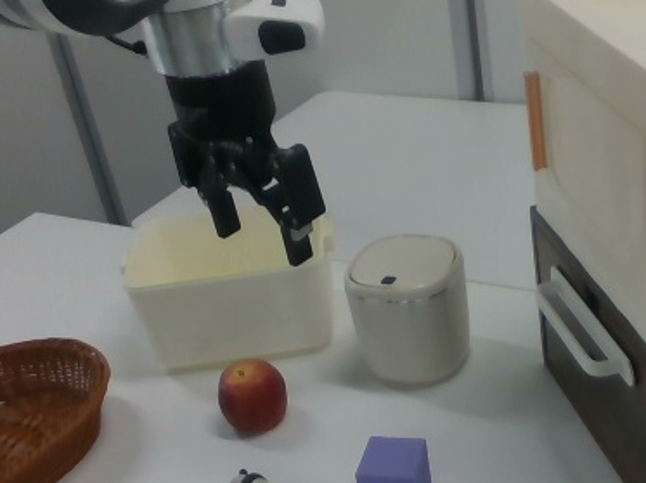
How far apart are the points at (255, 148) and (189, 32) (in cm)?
10.1
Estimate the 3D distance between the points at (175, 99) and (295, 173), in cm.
10.3
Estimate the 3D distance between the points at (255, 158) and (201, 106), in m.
0.056
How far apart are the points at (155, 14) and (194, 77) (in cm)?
5.4
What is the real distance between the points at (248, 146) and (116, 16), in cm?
16.0
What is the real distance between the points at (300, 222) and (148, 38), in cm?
16.9
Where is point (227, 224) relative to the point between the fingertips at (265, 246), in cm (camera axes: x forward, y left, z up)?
1.8, 3.6, 2.1
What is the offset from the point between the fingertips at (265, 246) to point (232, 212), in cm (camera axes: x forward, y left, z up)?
1.9, 3.1, 3.1
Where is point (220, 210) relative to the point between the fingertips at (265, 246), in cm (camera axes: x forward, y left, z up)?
0.8, 3.9, 3.1
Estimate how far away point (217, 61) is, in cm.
74.2
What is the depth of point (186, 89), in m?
0.762
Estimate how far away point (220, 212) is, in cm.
89.0
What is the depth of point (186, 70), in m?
0.744
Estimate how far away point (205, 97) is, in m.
0.763
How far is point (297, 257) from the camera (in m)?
0.843
